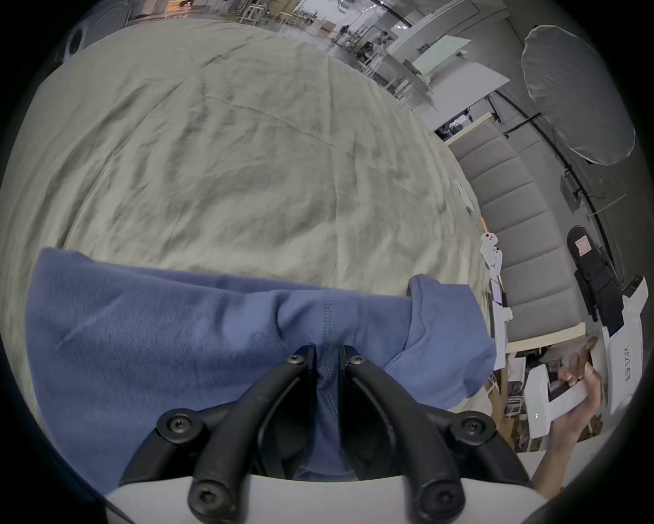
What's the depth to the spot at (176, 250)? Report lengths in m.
Roughly 0.093 m.
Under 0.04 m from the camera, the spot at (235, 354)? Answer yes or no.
No.
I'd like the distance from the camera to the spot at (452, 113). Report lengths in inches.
Roughly 66.7 in.
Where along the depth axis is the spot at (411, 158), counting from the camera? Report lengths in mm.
Roughly 363 mm.
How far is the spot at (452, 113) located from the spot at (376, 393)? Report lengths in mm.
Roughly 3064 mm.
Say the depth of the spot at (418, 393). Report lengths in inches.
Roughly 5.8 in.
